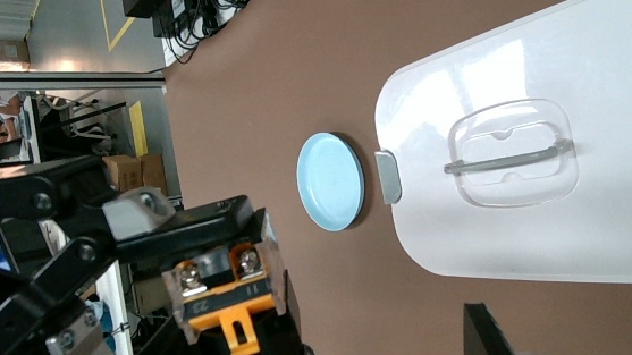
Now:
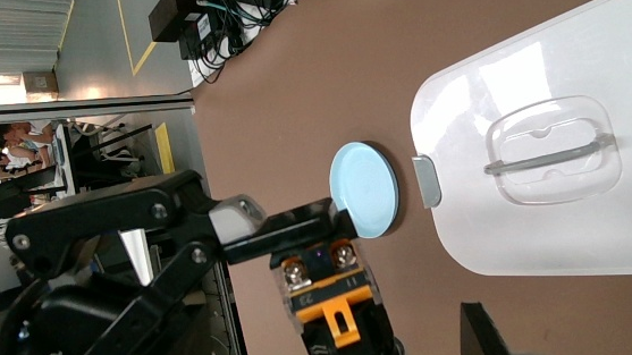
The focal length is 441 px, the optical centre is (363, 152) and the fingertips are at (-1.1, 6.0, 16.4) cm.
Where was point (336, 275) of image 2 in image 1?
[235, 282]
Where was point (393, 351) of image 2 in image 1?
out of view
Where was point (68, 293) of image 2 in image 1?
out of view
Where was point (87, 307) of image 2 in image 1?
out of view
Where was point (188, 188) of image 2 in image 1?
[85, 177]
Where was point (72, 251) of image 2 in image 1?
out of view
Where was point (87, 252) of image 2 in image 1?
out of view
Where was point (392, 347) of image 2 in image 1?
out of view
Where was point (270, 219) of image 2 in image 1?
[176, 216]
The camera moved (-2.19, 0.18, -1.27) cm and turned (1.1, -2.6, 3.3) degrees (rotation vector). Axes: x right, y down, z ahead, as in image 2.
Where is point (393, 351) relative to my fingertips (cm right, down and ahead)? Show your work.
Match in image 1: out of view, so can't triangulate
Depth by eye ≈ 14.9 cm
Right of the camera = (x − centre x) × depth / focal length = (393 − 363) × 14.9 / 441 = 1.0 cm
Down from the camera = (y − centre y) × depth / focal length = (351 − 152) × 14.9 / 441 = 6.7 cm
From the fingertips = (right, down, depth) − fingertips = (1.0, 6.7, 14.9) − (-1.1, 6.0, 16.4) = (2.1, 0.7, -1.5) cm
Would closing now pinch that exact spot? maybe
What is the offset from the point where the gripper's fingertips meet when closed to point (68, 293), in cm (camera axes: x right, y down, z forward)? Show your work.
Match in image 1: out of view, so can't triangulate
Depth by eye ≈ 14.9 cm
Right of the camera = (x − centre x) × depth / focal length = (68 − 363) × 14.9 / 441 = -10.0 cm
Down from the camera = (y − centre y) × depth / focal length = (293 − 152) × 14.9 / 441 = 4.8 cm
From the fingertips = (right, down, depth) − fingertips = (-10.0, 4.8, 14.9) − (-1.1, 6.0, 16.4) = (-8.9, -1.2, -1.5) cm
Would closing now pinch that exact spot? no
